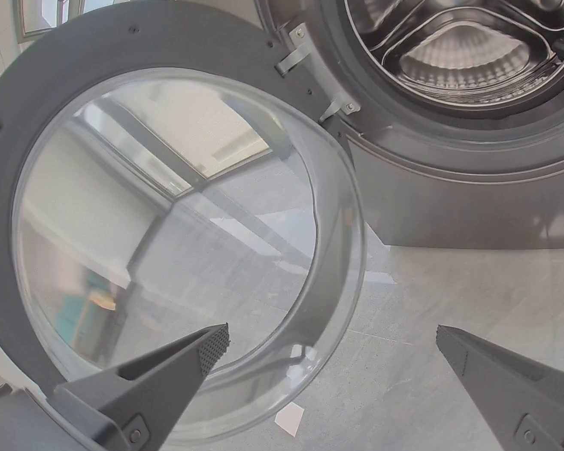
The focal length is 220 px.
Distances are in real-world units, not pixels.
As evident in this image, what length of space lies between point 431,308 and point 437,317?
25mm

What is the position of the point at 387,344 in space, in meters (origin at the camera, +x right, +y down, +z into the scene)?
(0.222, 0.269, 0.423)

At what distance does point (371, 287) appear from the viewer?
1.750ft

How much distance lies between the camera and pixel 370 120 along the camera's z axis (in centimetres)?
25.8

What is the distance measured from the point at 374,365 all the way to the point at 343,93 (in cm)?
52.2

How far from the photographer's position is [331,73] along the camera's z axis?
22.4 centimetres

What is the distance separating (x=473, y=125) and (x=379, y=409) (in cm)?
54.1

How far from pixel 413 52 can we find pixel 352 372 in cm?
73.0

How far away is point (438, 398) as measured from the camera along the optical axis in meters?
0.289

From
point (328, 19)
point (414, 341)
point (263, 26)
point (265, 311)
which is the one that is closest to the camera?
point (328, 19)

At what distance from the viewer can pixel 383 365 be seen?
1.325 ft

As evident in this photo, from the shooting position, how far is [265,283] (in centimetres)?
85.1

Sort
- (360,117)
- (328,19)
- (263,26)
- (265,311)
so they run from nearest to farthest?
1. (328,19)
2. (263,26)
3. (360,117)
4. (265,311)

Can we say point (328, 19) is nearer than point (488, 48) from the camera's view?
Yes

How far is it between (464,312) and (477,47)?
0.540m

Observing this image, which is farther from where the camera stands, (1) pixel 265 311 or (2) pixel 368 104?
(1) pixel 265 311

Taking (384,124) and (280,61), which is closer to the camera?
(280,61)

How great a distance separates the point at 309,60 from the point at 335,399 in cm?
63.6

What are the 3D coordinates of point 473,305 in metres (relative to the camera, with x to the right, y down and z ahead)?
(0.374, 0.169, 0.332)

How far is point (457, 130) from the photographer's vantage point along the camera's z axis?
20.7 cm

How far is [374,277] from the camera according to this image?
53.9cm

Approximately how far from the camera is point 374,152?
30.1cm

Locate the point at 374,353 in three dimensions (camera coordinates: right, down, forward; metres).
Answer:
(0.196, 0.292, 0.432)
